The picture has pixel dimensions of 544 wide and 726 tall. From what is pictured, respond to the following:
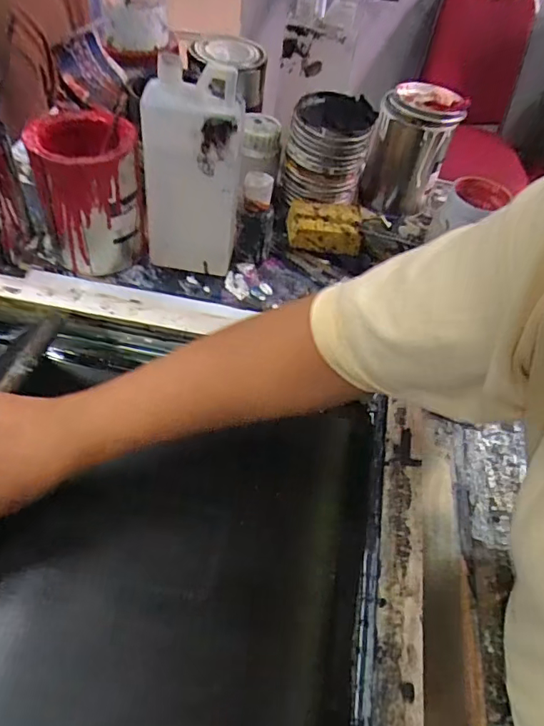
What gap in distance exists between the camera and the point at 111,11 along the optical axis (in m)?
0.65

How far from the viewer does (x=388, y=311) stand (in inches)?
12.82

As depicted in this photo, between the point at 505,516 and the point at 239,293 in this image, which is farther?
the point at 239,293

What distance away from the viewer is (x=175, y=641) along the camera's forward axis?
38.0cm

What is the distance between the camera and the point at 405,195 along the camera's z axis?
0.76m

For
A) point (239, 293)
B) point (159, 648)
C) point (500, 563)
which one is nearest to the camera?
point (159, 648)

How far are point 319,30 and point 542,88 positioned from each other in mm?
1867

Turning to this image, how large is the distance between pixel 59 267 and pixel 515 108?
2119 millimetres

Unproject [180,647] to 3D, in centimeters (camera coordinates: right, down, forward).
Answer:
(-6.9, 21.3, 37.7)

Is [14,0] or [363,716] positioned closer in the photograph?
[363,716]

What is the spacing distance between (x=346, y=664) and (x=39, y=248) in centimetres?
55.0

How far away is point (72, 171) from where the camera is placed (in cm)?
49.2

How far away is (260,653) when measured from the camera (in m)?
0.38

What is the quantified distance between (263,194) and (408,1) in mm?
1716

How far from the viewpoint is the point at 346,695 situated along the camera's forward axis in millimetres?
358

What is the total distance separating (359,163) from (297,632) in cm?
55.5

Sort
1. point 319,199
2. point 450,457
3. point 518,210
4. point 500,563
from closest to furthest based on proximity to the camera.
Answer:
point 518,210, point 500,563, point 450,457, point 319,199

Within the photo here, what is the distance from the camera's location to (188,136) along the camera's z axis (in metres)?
0.50

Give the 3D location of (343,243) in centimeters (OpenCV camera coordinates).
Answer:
(9.4, -15.6, 65.8)

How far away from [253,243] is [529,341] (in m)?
0.42

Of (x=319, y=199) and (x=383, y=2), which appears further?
(x=383, y=2)

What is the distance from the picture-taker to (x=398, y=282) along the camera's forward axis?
0.33m

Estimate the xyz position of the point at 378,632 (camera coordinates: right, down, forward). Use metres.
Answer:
(0.073, 0.183, 0.343)
